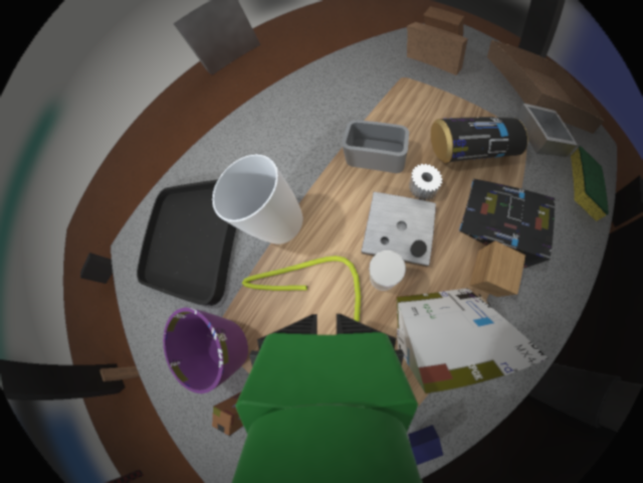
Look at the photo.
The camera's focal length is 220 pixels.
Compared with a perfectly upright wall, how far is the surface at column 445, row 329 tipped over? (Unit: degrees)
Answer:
24 degrees.
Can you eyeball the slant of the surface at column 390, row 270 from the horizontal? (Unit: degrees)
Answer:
0 degrees.
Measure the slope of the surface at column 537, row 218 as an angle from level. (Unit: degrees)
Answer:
25 degrees.
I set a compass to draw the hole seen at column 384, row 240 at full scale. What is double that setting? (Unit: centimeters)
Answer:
1 cm.
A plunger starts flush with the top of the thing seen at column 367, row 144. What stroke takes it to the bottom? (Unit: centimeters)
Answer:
3 cm.
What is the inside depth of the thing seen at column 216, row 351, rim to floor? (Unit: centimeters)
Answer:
6 cm.
